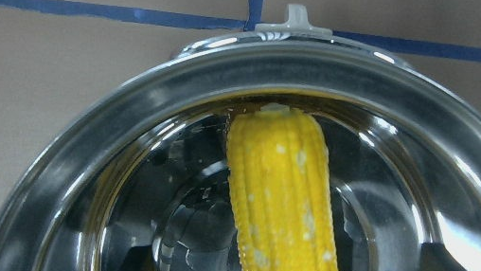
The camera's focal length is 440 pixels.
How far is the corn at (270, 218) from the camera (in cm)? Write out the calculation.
Real size ≈ 4.5 cm
Opposite edges: (236, 221), (330, 213)
Apparent size = √((330 - 236)² + (221 - 213)²) = 94 px
Distance from the camera = focal length · real size / apparent size = 440 · 4.5 / 94 = 21.1 cm
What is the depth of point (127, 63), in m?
0.296
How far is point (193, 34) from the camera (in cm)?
29.8
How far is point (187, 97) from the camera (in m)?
0.167
